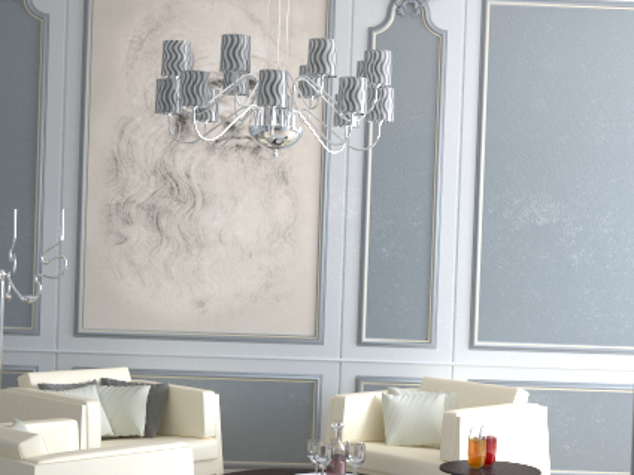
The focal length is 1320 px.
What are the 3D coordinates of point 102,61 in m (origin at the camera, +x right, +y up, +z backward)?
(-1.11, 0.90, -6.87)

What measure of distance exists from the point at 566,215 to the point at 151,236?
7.10 feet

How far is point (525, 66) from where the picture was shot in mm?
6901

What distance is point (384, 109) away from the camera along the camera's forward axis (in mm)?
5472

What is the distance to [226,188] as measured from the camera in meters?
6.88

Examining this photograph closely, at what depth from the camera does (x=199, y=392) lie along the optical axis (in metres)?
6.23

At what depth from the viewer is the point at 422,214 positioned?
689 cm

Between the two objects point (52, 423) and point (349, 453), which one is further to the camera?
point (349, 453)

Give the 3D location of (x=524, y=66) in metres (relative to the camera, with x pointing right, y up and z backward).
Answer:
(1.08, 0.89, -6.90)

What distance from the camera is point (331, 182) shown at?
6.89 metres

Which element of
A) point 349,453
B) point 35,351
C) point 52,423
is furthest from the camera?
point 35,351

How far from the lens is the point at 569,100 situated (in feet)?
22.6

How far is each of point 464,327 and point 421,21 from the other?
1.61 m

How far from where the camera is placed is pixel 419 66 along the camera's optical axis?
6891 millimetres

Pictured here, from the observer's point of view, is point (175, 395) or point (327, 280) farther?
point (327, 280)

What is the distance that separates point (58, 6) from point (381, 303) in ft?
7.42

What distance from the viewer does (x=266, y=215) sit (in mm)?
6881

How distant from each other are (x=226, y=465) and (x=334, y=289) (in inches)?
42.4

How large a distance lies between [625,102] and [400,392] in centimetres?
196

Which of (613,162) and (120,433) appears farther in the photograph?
(613,162)

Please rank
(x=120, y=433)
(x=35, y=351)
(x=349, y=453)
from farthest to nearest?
(x=35, y=351) > (x=120, y=433) > (x=349, y=453)

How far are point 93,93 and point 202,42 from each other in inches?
24.4

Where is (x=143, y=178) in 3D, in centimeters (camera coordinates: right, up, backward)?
(-89, 30, -687)
